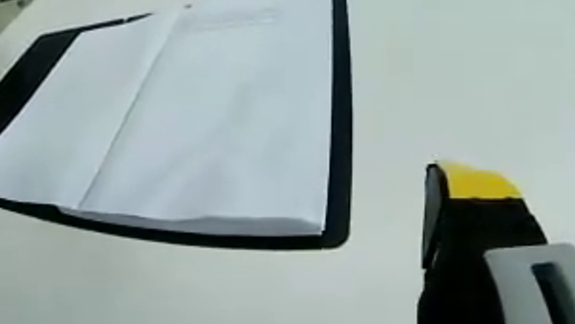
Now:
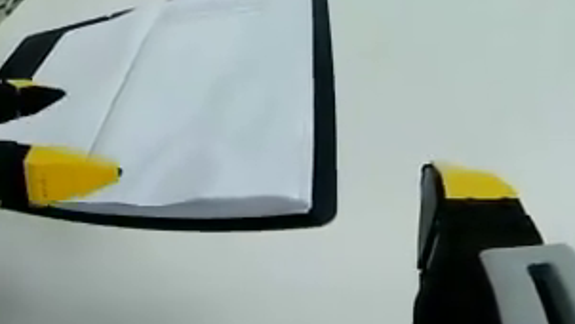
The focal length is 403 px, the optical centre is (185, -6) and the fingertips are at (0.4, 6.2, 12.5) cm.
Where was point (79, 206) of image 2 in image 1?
[89, 215]
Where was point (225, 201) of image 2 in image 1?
[239, 219]
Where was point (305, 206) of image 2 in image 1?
[318, 228]
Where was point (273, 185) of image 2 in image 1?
[287, 206]
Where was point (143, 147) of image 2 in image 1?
[158, 159]
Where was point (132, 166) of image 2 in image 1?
[146, 178]
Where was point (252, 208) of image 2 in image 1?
[265, 228]
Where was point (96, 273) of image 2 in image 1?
[102, 281]
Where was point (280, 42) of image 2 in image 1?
[300, 58]
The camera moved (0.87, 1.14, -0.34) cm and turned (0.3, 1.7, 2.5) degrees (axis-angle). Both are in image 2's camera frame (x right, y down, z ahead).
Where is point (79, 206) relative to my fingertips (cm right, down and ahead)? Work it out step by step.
Match in image 1: (89, 215)
Lens distortion: too large to triangulate
Estimated depth ≈ 27.6 cm
Right of the camera ≈ -8.3 cm
Down from the camera ≈ 16.5 cm
Offset = (right, down, depth) − fingertips = (-8.3, 16.5, 27.6) − (0.4, 6.2, 12.5) = (-8.7, 10.3, 15.1) cm
Between the fingers? no
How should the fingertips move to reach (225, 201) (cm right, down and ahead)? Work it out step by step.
Match in image 1: (239, 219)
Lens distortion: too large to triangulate
Estimated depth ≈ 22.8 cm
Right of the camera ≈ 2.5 cm
Down from the camera ≈ 12.9 cm
Offset = (right, down, depth) − fingertips = (2.5, 12.9, 22.8) − (0.4, 6.2, 12.5) = (2.1, 6.7, 10.3) cm
Between the fingers? no
